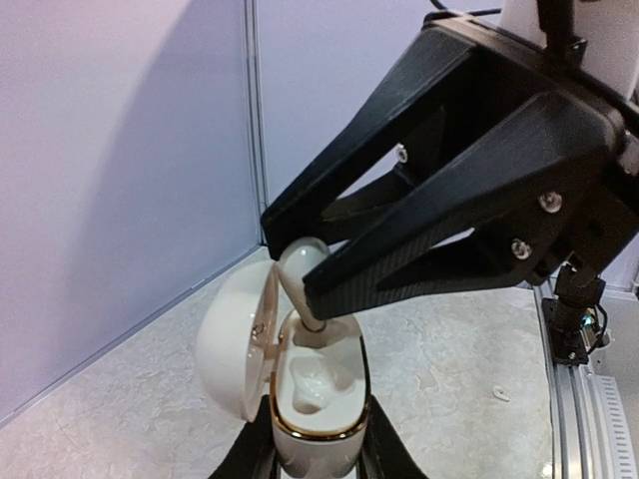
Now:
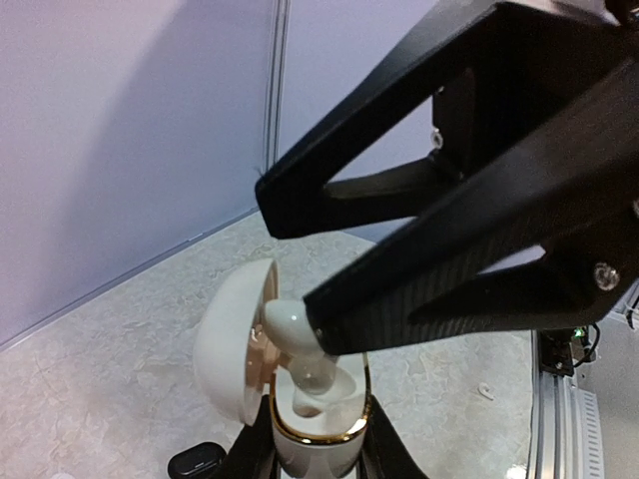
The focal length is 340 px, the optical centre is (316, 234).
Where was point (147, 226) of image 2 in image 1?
[149, 278]
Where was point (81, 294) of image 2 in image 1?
[93, 351]
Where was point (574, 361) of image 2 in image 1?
[587, 348]
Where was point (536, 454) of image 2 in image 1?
[560, 447]
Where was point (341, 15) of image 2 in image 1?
[308, 48]
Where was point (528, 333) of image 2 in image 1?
[537, 329]
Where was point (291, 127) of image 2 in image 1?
[276, 164]
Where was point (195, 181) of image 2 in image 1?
[190, 229]
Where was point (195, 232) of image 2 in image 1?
[197, 279]
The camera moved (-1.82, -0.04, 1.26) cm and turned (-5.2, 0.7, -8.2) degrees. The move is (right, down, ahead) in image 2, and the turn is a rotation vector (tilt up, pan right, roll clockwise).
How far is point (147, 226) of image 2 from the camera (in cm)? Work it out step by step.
In image 1: (149, 278)
Lens distortion: too large to triangulate
Estimated depth ≈ 62.6 cm
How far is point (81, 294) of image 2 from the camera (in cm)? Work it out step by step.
In image 1: (93, 351)
Lens distortion: too large to triangulate
Estimated depth ≈ 51.6 cm
